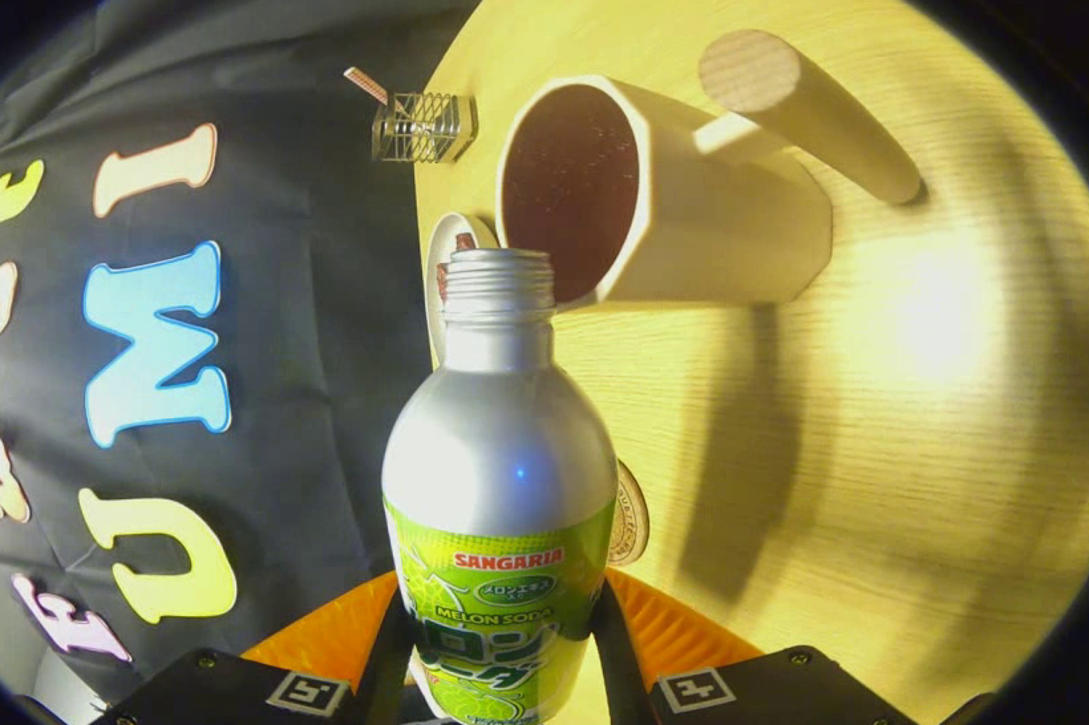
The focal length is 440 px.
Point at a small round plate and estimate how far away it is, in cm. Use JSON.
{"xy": [460, 231], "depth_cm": 43.6}
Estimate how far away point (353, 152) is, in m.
0.67
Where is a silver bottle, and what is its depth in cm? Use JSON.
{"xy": [501, 461], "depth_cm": 9.1}
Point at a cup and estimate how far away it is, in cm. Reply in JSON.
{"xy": [743, 215], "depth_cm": 10.6}
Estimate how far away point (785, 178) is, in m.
0.11
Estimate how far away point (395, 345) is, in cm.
71.1
